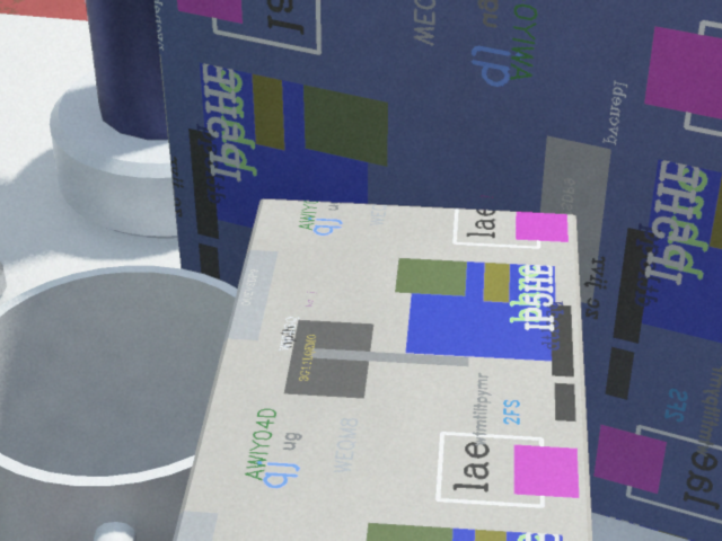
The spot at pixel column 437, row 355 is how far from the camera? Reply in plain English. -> Relative to the camera, the spot at pixel column 437, row 355 sits at a depth of 24.9 centimetres.
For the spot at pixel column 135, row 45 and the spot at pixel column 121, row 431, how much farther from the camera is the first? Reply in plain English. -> With the spot at pixel column 121, row 431 set to zero depth, the spot at pixel column 135, row 45 sits at 9.8 centimetres.
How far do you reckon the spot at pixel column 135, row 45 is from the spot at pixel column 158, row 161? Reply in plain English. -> The distance of the spot at pixel column 135, row 45 from the spot at pixel column 158, row 161 is about 4.4 centimetres.
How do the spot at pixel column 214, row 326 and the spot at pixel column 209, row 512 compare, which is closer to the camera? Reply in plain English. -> Comparing the spot at pixel column 214, row 326 and the spot at pixel column 209, row 512, the smaller distance from the camera belongs to the spot at pixel column 209, row 512.
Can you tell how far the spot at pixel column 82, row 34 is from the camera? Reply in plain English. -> From the lens, the spot at pixel column 82, row 34 is about 69.8 centimetres away.
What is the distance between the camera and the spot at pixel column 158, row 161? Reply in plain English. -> As far as I can tell, the spot at pixel column 158, row 161 is 54.3 centimetres from the camera.
